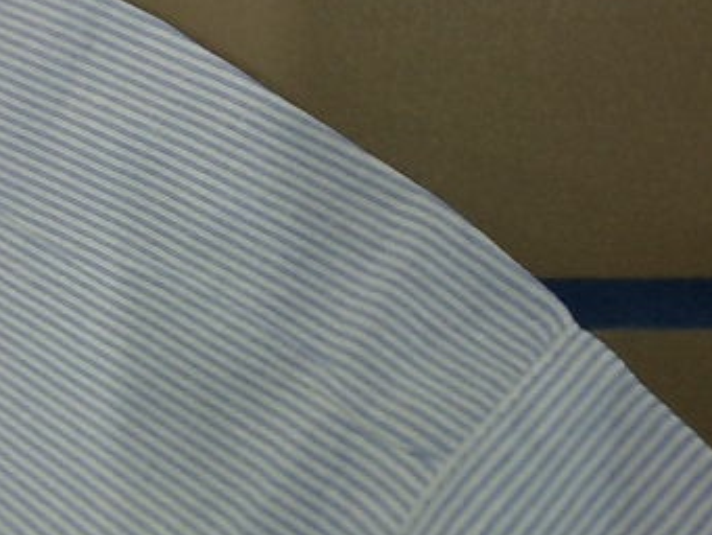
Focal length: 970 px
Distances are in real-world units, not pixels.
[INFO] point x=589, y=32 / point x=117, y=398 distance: 12.1 centimetres
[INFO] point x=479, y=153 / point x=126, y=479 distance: 9.8 centimetres
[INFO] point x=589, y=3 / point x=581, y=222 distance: 4.4 centimetres
